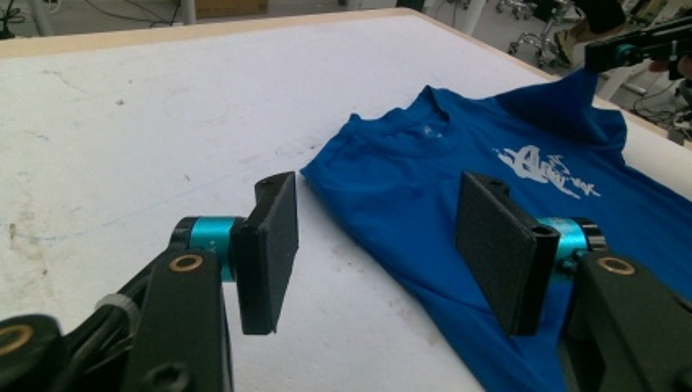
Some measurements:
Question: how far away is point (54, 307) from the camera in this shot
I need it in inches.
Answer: about 6.2 inches

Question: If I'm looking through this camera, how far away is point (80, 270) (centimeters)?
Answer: about 17.1 centimeters

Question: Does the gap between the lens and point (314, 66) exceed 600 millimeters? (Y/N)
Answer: N

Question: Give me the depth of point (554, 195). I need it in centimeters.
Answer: about 30.0 centimeters

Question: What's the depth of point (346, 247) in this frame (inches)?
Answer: about 8.5 inches

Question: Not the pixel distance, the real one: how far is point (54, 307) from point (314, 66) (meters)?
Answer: about 0.315 meters

